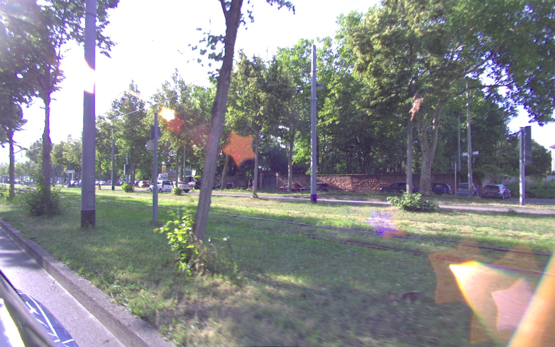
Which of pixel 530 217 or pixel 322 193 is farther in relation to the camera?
pixel 322 193

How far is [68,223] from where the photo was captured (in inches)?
377

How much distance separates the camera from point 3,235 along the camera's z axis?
8.04m

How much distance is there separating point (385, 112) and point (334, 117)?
10208 mm

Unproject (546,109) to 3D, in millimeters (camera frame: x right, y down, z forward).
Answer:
(20013, -4458, 21105)

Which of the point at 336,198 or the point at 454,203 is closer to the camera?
the point at 454,203

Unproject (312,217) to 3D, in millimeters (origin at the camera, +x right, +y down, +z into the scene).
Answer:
(1464, 1634, 10846)

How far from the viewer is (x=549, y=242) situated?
19.7ft

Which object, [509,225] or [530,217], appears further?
[530,217]

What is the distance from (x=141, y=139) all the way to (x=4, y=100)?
1531cm

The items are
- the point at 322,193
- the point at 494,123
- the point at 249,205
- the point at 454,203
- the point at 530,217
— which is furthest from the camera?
the point at 494,123

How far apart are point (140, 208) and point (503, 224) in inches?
589

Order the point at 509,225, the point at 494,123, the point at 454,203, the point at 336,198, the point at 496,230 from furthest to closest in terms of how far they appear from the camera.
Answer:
the point at 494,123, the point at 336,198, the point at 454,203, the point at 509,225, the point at 496,230

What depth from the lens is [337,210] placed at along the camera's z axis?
13205 mm

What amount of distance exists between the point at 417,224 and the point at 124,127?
107 ft

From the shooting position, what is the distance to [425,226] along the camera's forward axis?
338 inches

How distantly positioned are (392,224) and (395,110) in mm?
6008

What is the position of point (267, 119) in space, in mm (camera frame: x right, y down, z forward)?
(-353, -3257, 18307)

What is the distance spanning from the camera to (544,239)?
21.0 feet

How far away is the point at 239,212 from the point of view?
41.8 ft

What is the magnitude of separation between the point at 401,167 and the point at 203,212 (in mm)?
38722

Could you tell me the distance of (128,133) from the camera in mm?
30490

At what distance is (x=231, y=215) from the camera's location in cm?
1173
